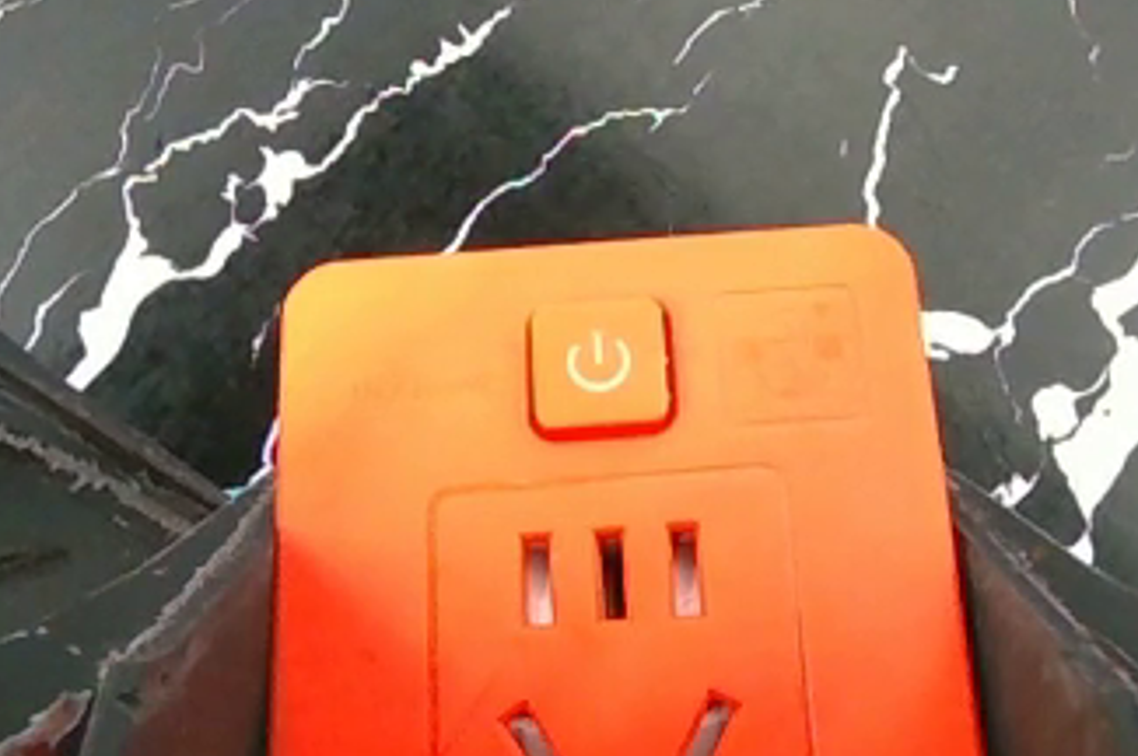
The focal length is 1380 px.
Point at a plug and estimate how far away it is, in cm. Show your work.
Position in the image: (618, 614)
Edges: (279, 605), (953, 556)
Span in pixels = √((953 − 279)² + (605 − 556)²) = 676 px
Actual span ≈ 5.8 cm
Distance = focal length × actual span ÷ span in pixels = 1380 × 5.8 ÷ 676 = 11.8 cm
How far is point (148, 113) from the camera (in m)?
0.237
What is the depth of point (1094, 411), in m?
0.211
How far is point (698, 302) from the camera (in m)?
0.125
